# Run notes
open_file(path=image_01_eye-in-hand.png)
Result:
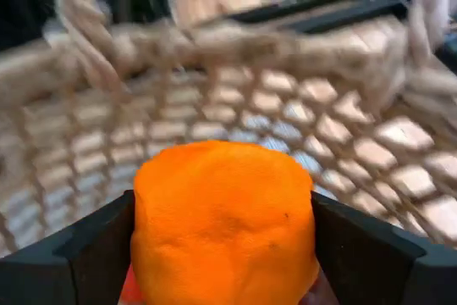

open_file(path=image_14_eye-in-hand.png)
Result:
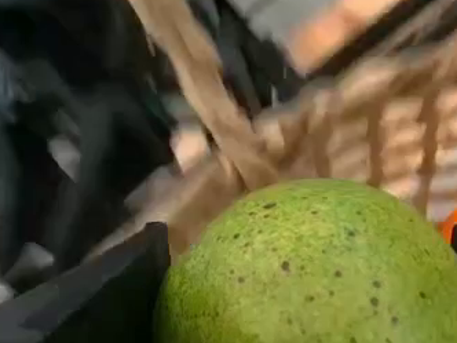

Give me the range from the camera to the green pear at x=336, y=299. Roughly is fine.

69 mm

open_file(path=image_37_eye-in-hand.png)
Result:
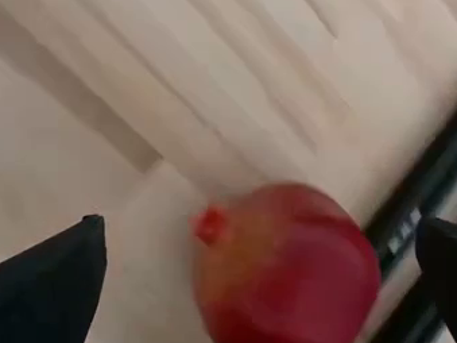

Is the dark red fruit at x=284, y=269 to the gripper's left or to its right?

right

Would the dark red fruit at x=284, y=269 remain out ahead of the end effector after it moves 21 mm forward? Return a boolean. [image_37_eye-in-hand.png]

true

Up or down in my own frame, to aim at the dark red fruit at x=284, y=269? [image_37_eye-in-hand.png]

down

